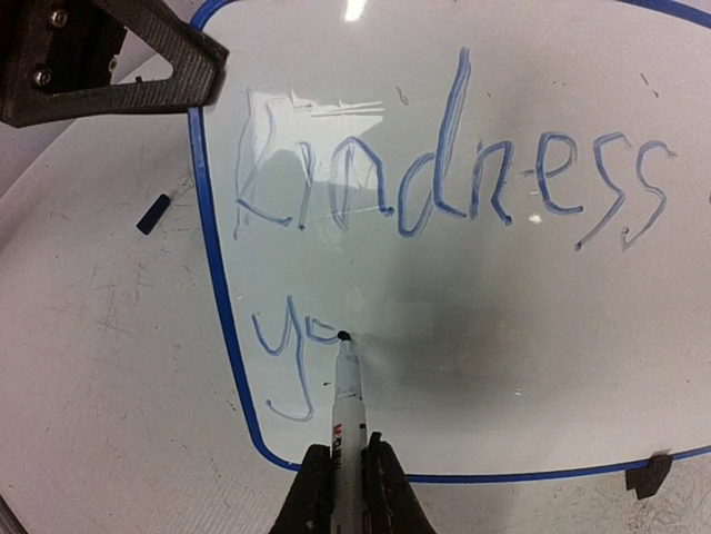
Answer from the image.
[request] Guess how far the white marker located at (347, 406) is from the lens. (in inches) Answer in JSON.
[reply] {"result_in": 4.2}
[request] How far does the spot at (438, 366) sit from the white marker located at (347, 406)? (in inches) Answer in JSON.
[reply] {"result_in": 1.9}
[request] distance from camera to the spot at (319, 302)? (in inches) Answer in JSON.
[reply] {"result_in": 5.3}
[request] Which is farther from the spot the photo was taken from, the spot at (516, 421) or the spot at (514, 283)? Answer in JSON.
[reply] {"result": "spot at (516, 421)"}
